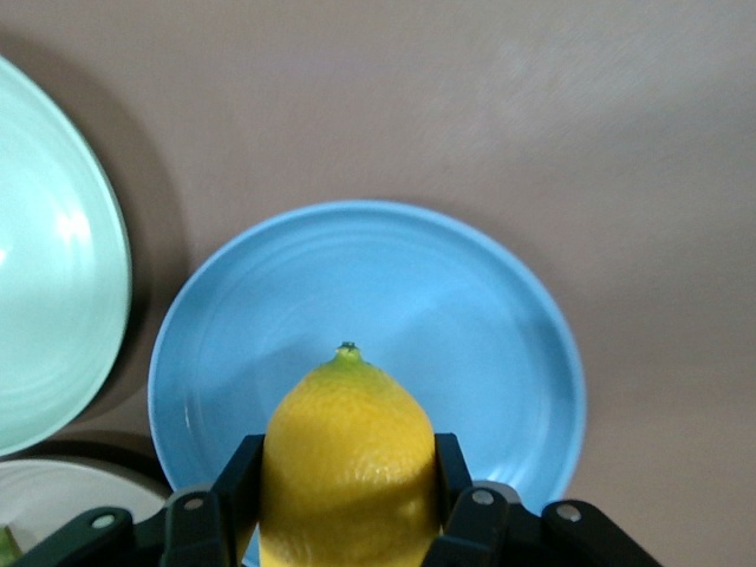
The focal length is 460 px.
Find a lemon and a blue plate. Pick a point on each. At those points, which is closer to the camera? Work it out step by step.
Lemon: at (347, 499), depth ≈ 12.3 cm
Blue plate: at (440, 307), depth ≈ 21.4 cm
Depths: 12.3 < 21.4
Closer to the camera: lemon
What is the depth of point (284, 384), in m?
0.229
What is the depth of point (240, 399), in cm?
23.0
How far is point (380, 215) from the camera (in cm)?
19.6
